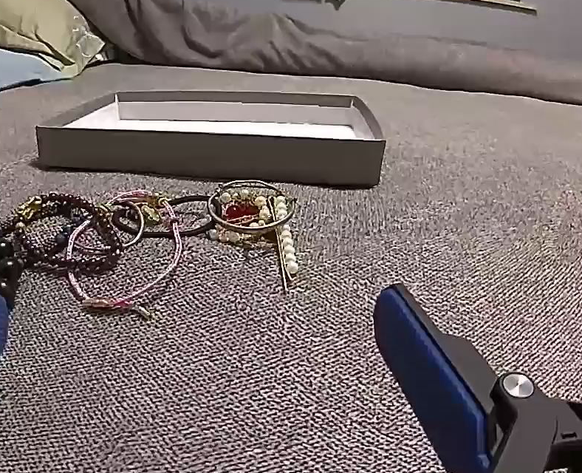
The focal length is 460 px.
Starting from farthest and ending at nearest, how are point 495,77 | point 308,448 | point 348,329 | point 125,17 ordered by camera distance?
point 125,17 > point 495,77 > point 348,329 > point 308,448

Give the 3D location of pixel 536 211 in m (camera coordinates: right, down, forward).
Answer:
(0.181, -0.011, 0.297)

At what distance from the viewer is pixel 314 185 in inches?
13.97

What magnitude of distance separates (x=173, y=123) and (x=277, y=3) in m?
2.121

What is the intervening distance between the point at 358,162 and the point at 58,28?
3.191ft

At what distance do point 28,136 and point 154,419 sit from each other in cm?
41.4

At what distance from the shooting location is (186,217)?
0.267 m

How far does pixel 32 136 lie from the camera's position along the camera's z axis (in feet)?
1.448

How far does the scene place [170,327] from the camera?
200mm

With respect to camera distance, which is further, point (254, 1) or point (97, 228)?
point (254, 1)

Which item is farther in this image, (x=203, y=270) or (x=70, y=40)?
(x=70, y=40)

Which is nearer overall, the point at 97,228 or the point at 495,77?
the point at 97,228

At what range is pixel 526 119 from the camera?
2.205ft

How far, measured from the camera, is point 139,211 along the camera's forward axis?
255 millimetres

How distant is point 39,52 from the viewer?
89.8cm

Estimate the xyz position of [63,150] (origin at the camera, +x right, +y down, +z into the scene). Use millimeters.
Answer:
(-190, -70, 343)

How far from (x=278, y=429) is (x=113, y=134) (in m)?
0.271

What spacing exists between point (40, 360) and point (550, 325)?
0.772 feet

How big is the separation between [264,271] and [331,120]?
0.327 m

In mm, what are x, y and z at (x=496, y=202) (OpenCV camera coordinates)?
(157, -20, 318)

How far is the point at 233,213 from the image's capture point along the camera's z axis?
268mm

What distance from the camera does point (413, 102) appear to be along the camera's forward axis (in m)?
0.752

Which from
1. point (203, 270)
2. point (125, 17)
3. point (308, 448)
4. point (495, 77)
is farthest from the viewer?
point (125, 17)
